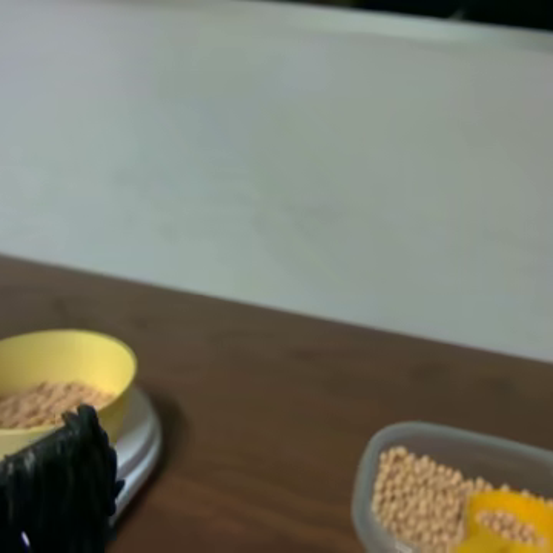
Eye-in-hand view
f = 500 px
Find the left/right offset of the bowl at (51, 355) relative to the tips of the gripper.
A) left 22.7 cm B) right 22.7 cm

A

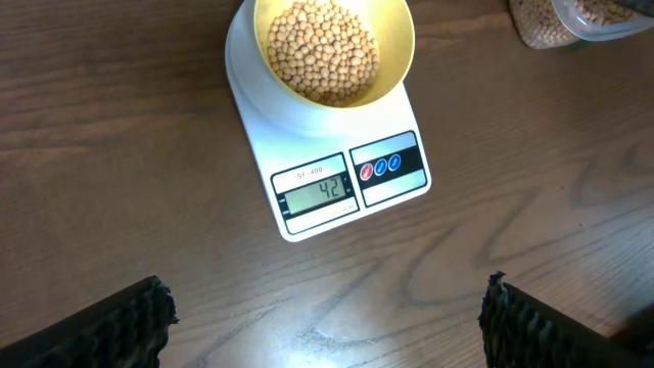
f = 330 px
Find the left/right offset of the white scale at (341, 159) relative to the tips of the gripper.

Right 1.1 cm.

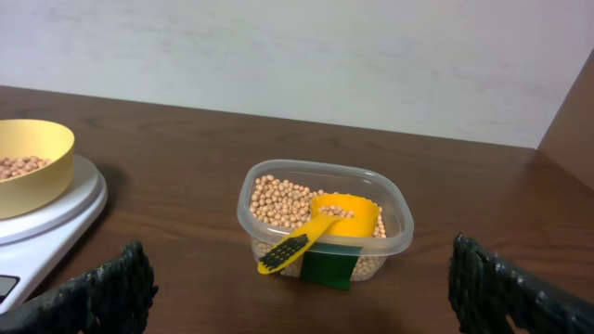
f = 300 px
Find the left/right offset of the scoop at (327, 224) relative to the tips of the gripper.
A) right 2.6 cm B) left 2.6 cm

A

